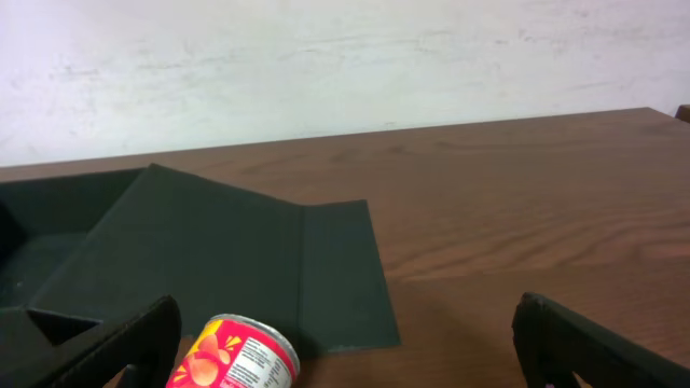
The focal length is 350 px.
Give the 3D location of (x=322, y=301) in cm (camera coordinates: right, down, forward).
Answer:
(-1.7, 9.5, 30.6)

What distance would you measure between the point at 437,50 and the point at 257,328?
506mm

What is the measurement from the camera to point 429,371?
245mm

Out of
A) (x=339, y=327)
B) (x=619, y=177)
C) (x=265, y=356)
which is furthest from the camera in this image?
(x=619, y=177)

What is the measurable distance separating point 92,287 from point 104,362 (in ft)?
0.728

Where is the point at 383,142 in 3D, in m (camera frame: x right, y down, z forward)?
(0.067, -0.081, 0.569)

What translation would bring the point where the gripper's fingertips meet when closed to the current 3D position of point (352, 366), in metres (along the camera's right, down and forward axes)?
(0.008, 0.092, 0.158)

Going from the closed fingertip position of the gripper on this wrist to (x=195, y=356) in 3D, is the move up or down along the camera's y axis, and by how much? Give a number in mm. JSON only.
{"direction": "down", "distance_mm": 57}

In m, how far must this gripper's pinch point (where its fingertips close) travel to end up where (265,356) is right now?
0.124

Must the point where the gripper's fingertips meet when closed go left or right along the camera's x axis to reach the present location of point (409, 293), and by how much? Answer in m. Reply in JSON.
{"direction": "right", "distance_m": 0.059}

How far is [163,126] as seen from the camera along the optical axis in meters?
0.603

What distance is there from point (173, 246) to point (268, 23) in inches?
14.88

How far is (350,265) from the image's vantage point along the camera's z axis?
1.113 feet

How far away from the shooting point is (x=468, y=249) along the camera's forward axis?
0.345 m

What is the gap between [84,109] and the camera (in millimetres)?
583

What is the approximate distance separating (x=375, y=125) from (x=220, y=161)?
0.269 meters

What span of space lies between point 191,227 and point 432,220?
249mm

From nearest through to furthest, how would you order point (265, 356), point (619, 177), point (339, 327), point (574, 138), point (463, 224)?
point (265, 356)
point (339, 327)
point (463, 224)
point (619, 177)
point (574, 138)

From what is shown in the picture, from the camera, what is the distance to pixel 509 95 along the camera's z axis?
597 mm

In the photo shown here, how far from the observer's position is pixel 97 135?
23.94 inches

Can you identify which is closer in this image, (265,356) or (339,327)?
(265,356)

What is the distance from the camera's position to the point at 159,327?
8.4 cm

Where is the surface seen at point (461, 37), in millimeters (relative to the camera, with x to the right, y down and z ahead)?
(189, -245, 548)

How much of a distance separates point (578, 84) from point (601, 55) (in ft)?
0.170

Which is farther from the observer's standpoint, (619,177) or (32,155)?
(32,155)

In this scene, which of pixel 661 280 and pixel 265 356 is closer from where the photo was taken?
pixel 265 356

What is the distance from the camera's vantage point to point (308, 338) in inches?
10.81
